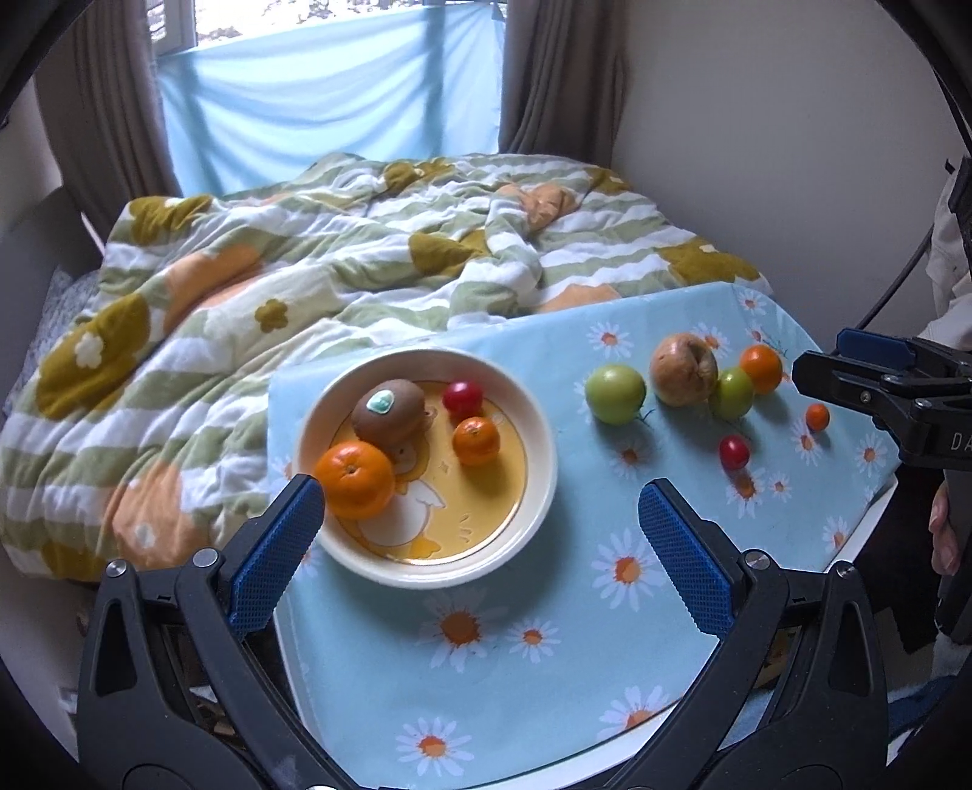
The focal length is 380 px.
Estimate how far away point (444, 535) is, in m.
0.256
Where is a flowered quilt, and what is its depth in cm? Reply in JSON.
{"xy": [474, 226], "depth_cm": 84.7}
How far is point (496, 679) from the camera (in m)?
0.193
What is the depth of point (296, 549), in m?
0.085
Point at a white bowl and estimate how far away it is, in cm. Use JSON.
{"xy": [443, 366], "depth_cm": 33.0}
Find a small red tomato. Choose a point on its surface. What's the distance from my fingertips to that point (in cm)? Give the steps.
Where the fingertips would meet: pixel (482, 469), depth ≈ 13.1 cm
Small red tomato: pixel (463, 396), depth ≈ 30.4 cm
Forward = object depth - fingertip depth = 30.4 - 13.1 = 17.3 cm
Right of the fingertips ≈ -1.6 cm
Down from the fingertips ≈ -1.5 cm
Total distance = √(forward² + right² + down²) = √(17.3² + (-1.6)² + (-1.5)²) = 17.4 cm
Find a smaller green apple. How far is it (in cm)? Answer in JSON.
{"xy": [730, 401], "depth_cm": 30.7}
